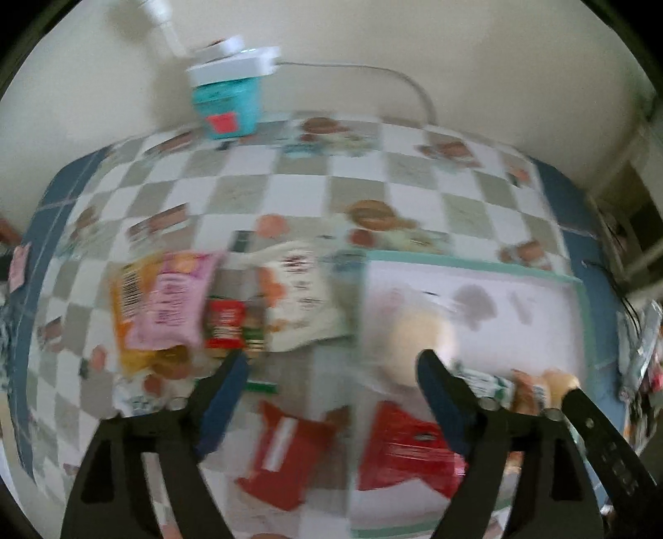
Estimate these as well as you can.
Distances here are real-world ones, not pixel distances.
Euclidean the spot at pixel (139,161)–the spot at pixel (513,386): 56.2 cm
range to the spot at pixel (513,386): 16.1 cm
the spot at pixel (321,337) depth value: 18.6 cm
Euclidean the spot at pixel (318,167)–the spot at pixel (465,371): 25.9 cm
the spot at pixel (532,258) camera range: 24.2 cm
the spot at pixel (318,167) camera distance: 27.7 cm
